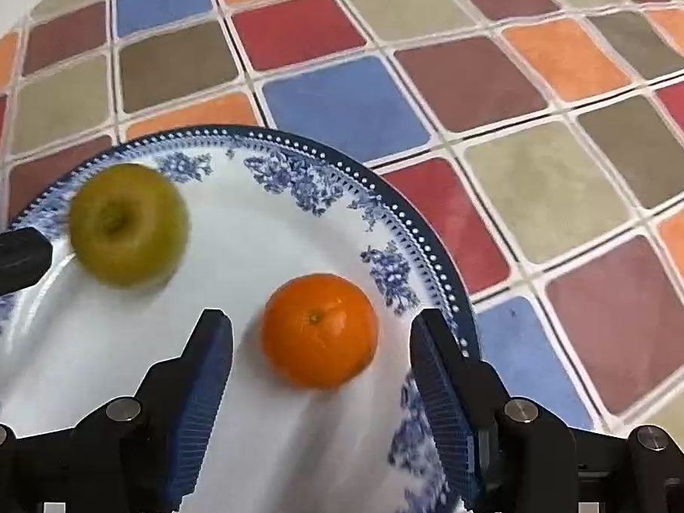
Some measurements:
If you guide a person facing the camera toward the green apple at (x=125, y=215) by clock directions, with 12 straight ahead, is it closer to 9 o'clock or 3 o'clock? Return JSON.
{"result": "3 o'clock"}
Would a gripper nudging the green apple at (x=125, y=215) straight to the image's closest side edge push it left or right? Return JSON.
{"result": "left"}
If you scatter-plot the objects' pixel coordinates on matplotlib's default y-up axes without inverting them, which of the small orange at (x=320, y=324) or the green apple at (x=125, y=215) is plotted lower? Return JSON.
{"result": "the green apple"}
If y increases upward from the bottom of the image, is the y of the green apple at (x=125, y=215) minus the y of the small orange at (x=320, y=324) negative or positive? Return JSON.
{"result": "positive"}
